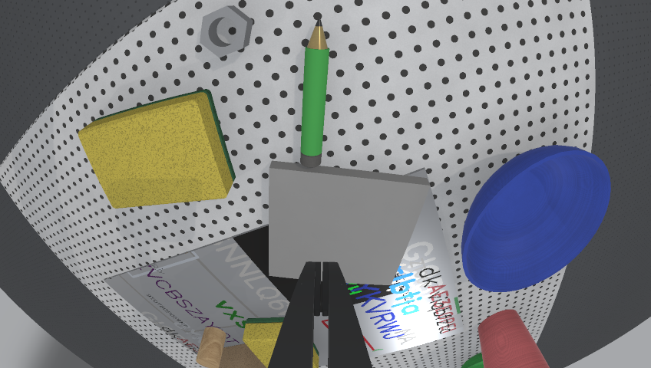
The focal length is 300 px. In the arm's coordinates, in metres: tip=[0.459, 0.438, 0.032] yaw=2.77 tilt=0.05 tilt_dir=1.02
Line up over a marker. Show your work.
Marker: at (314, 97)
Going straight down, the gripper lands at: (324, 156)
Error right in the picture ≈ -0.007 m
Error up in the picture ≈ 0.045 m
Picture right, in the arm's axes = (cos(yaw), sin(yaw)) = (cos(2.77), sin(2.77)) = (-0.932, 0.363)
Picture up, in the arm's axes = (-sin(yaw), cos(yaw)) = (-0.363, -0.932)
Move = error right × picture right + error up × picture up = -0.007 × (-0.932, 0.363) + 0.045 × (-0.363, -0.932) = (-0.010, -0.044) m
New position = tip + move = (0.459, 0.438) + (-0.010, -0.044) = (0.449, 0.394) m
Length of the move = √((-0.010)² + (-0.044)²) = 0.045 m
Already lined up (within 0.02 m)? 0.045 ≥ 0.02, so no
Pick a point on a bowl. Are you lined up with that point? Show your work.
Bowl: at (533, 217)
Going straight down, the gripper lands at: (324, 156)
Error right in the picture ≈ 0.185 m
Error up in the picture ≈ -0.048 m
Picture right, in the arm's axes = (cos(yaw), sin(yaw)) = (cos(2.77), sin(2.77)) = (-0.932, 0.363)
Picture up, in the arm's axes = (-sin(yaw), cos(yaw)) = (-0.363, -0.932)
Move = error right × picture right + error up × picture up = 0.185 × (-0.932, 0.363) + (-0.048) × (-0.363, -0.932) = (-0.155, 0.112) m
New position = tip + move = (0.459, 0.438) + (-0.155, 0.112) = (0.304, 0.550) m
Length of the move = √((-0.155)² + 0.112²) = 0.191 m
Lined up (within 0.02 m)? 0.191 ≥ 0.02, so no
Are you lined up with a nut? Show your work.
Nut: at (213, 37)
Going straight down, the gripper lands at: (324, 156)
Error right in the picture ≈ -0.064 m
Error up in the picture ≈ 0.080 m
Picture right, in the arm's axes = (cos(yaw), sin(yaw)) = (cos(2.77), sin(2.77)) = (-0.932, 0.363)
Picture up, in the arm's axes = (-sin(yaw), cos(yaw)) = (-0.363, -0.932)
Move = error right × picture right + error up × picture up = -0.064 × (-0.932, 0.363) + 0.080 × (-0.363, -0.932) = (0.031, -0.098) m
New position = tip + move = (0.459, 0.438) + (0.031, -0.098) = (0.490, 0.340) m
Length of the move = √(0.031² + (-0.098)²) = 0.103 m
Lined up (within 0.02 m)? 0.103 ≥ 0.02, so no
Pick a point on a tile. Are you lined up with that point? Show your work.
Tile: at (341, 220)
Going straight down, the gripper lands at: (324, 156)
Error right in the picture ≈ 0.013 m
Error up in the picture ≈ -0.044 m
Picture right, in the arm's axes = (cos(yaw), sin(yaw)) = (cos(2.77), sin(2.77)) = (-0.932, 0.363)
Picture up, in the arm's axes = (-sin(yaw), cos(yaw)) = (-0.363, -0.932)
Move = error right × picture right + error up × picture up = 0.013 × (-0.932, 0.363) + (-0.044) × (-0.363, -0.932) = (0.004, 0.046) m
New position = tip + move = (0.459, 0.438) + (0.004, 0.046) = (0.463, 0.484) m
Length of the move = √(0.004² + 0.046²) = 0.046 m
Lined up (within 0.02 m)? 0.046 ≥ 0.02, so no
